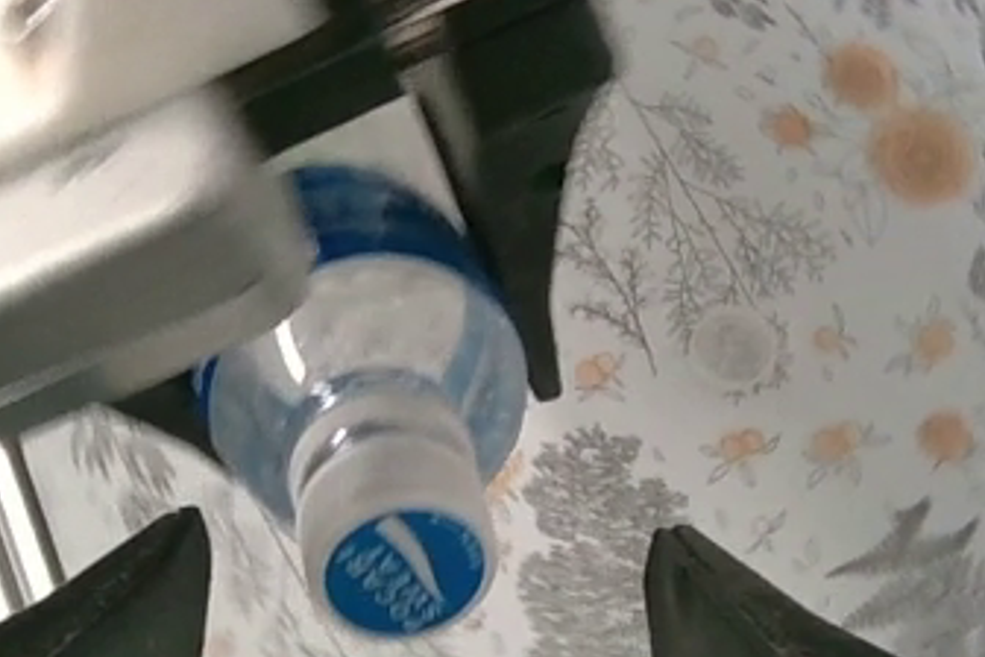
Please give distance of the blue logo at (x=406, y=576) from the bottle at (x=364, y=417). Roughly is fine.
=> 0.03 metres
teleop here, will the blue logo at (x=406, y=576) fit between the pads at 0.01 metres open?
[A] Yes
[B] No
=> B
